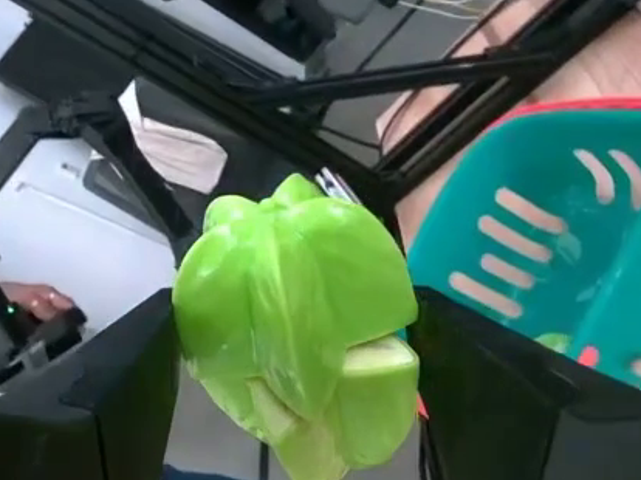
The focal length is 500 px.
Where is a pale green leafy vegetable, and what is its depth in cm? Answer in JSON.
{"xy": [293, 324], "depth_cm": 8.9}
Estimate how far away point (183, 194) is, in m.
1.88
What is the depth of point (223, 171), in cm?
188.4
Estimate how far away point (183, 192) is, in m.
1.87
